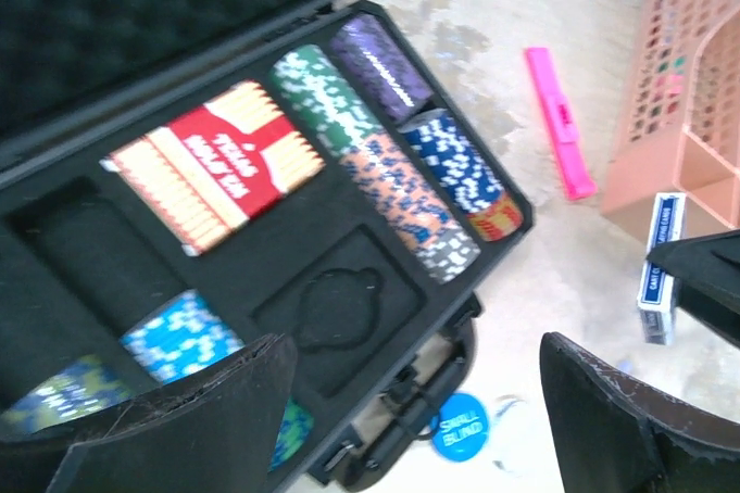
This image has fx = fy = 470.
Give the horizontal offset in the image from the fingertips to the case at <95, 70>. Answer: 6.9in left.
How much reach is still needed along the approach axis to get level with the case at <95, 70>? Answer: Around 6.3in.
